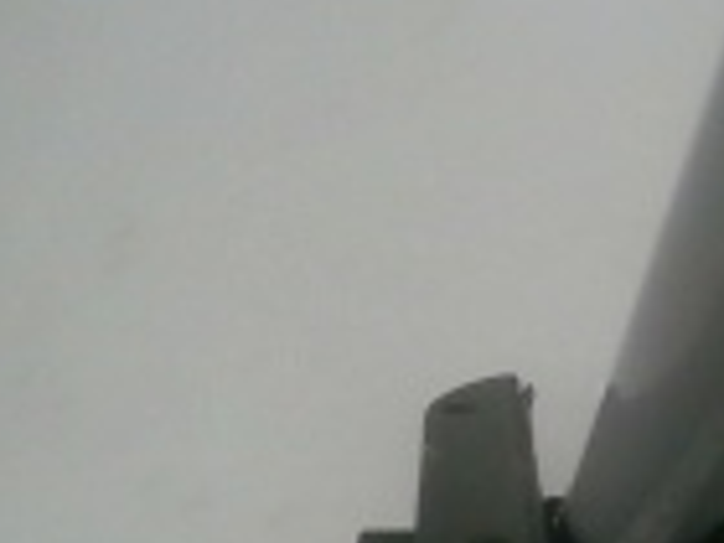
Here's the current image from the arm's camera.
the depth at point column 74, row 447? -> It's about 0.181 metres away.
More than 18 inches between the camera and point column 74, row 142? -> no
